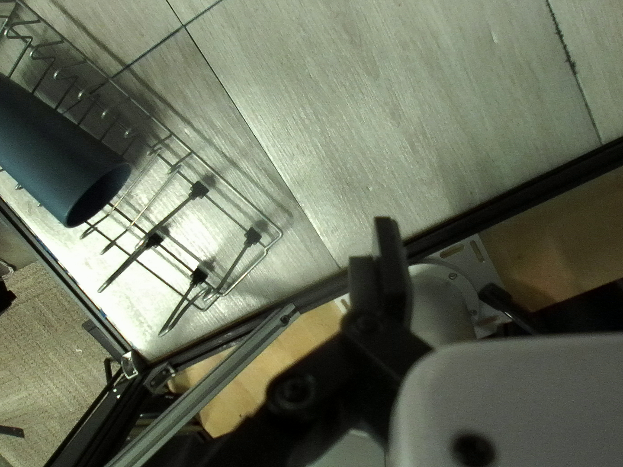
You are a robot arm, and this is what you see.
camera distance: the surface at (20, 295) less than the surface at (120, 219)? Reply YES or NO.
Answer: NO
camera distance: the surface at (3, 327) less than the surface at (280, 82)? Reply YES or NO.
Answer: NO
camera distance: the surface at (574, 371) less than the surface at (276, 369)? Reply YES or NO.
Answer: YES
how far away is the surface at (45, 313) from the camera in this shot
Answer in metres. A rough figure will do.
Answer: 1.83 metres
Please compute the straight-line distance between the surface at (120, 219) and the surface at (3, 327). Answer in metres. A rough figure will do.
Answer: 1.69 metres
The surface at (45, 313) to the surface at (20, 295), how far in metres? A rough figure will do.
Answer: 0.11 metres
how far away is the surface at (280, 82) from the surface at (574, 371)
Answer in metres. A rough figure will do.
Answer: 0.44 metres
